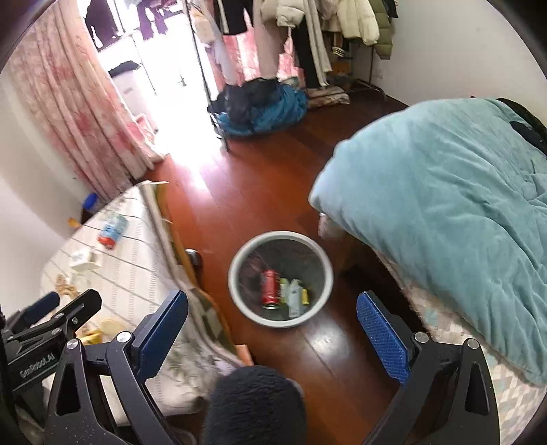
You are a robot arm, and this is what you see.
Q: How far from the camera would you say the surface at (119, 188) is?
Options: 1.140 m | 0.749 m | 1.734 m | 0.492 m
A: 1.140 m
Q: How far from the camera would you say the surface at (225, 382) is?
Options: 1.000 m | 0.243 m | 0.493 m | 0.120 m
A: 0.243 m
Q: How far from the camera would you say the surface at (432, 229) is?
Options: 0.418 m | 0.226 m
A: 0.226 m
